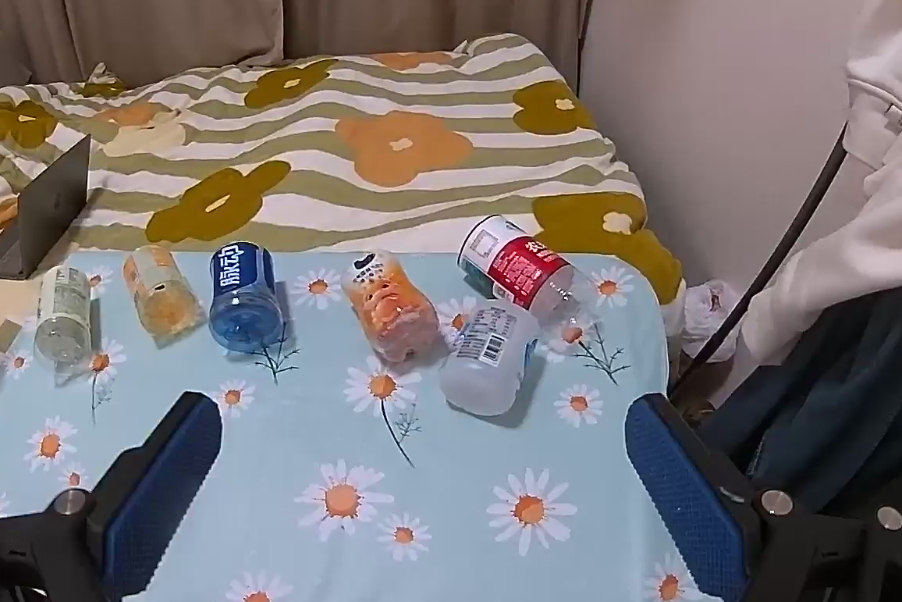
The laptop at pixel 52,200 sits 78 centimeters from the camera.
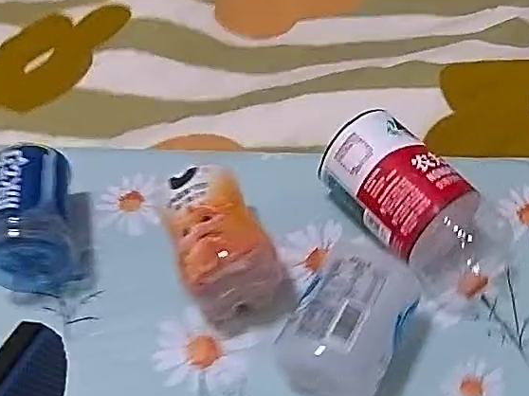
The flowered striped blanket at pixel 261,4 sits 88 centimeters from the camera.
